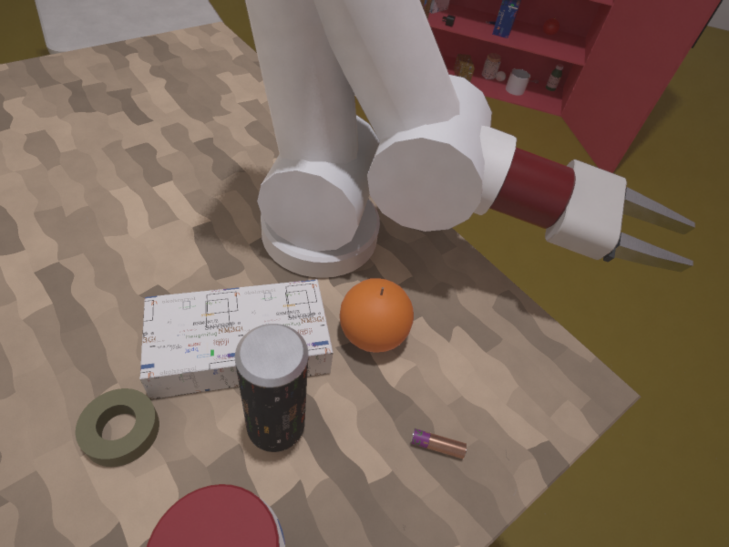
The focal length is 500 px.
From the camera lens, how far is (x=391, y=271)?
602 mm

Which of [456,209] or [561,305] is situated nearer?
[456,209]

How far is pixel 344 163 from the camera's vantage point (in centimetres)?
50.5

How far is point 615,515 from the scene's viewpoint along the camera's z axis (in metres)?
1.095

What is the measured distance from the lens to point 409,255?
2.038 feet

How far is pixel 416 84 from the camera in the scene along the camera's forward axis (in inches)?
16.57

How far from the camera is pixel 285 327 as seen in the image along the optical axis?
37.6cm

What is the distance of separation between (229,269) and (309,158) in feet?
0.567

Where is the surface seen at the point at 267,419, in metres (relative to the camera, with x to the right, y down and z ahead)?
(-0.076, 0.115, 0.391)

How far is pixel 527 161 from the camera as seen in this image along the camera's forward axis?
1.572 feet

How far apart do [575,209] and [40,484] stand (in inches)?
20.84

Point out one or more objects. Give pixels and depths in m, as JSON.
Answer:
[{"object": "box", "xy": [214, 328], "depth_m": 0.475}, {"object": "can", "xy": [272, 385], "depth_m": 0.349}, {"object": "battery", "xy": [438, 443], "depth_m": 0.457}]

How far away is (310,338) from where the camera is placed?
1.575ft

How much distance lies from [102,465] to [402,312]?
0.967ft

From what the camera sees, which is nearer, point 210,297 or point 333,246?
point 210,297

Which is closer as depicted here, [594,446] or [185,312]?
[185,312]

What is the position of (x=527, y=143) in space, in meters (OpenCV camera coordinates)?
(0.645, -0.515, 1.980)

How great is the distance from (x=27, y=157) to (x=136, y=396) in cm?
41.1
